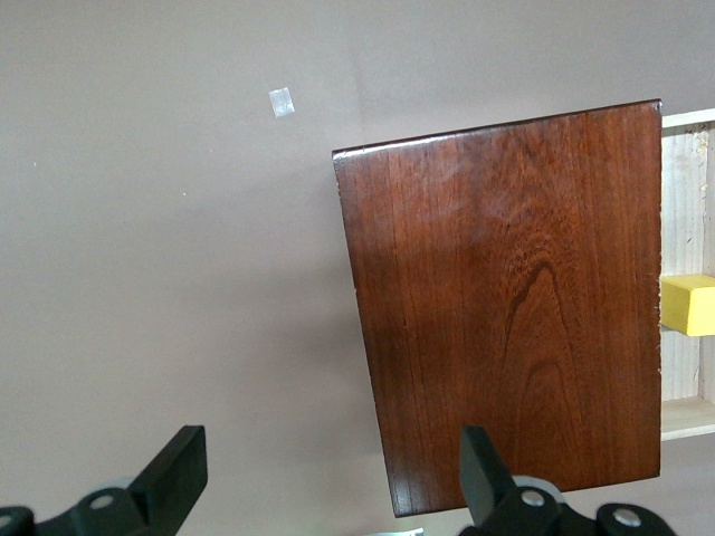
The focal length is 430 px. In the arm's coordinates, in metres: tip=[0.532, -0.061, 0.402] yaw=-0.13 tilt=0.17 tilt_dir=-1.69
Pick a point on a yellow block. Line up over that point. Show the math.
Yellow block: pixel (686, 295)
Where the gripper would land: (351, 241)
Offset right in the picture: about 0.322 m
Offset up in the picture: about -0.031 m
Picture right, in the arm's axes = (cos(yaw), sin(yaw)) = (cos(-0.13), sin(-0.13)) = (0.992, -0.130)
Picture up, in the arm's axes = (-sin(yaw), cos(yaw)) = (0.130, 0.992)
Move = offset right * picture right + offset up * picture up = 0.322 * (0.992, -0.130) + (-0.031) * (0.130, 0.992) = (0.315, -0.073) m
New position = tip + move = (0.532, -0.061) + (0.315, -0.073) = (0.847, -0.134) m
Length of the move = sqrt(0.315^2 + (-0.073)^2) = 0.323 m
Lined up before moving (within 0.02 m)? 0.323 >= 0.02, so no
